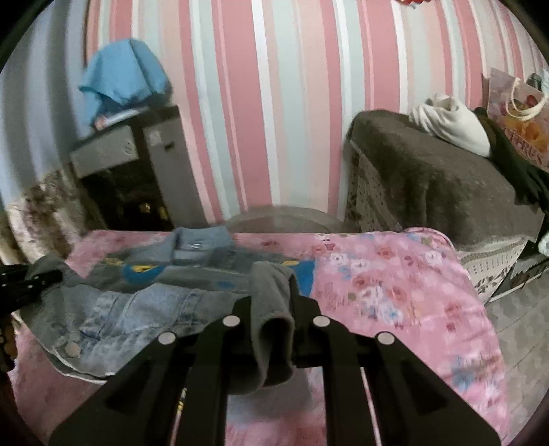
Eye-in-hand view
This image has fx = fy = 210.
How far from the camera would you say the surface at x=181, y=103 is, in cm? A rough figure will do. 68 centimetres or so.
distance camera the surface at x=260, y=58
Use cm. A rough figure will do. Somewhere near 57 centimetres.
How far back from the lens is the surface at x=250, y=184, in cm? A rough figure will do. About 88 centimetres from the camera.
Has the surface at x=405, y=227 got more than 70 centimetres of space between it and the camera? No.
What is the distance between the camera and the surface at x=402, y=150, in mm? Around 383 millimetres.
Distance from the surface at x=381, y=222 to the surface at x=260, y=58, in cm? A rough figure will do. Roughly 68 centimetres.
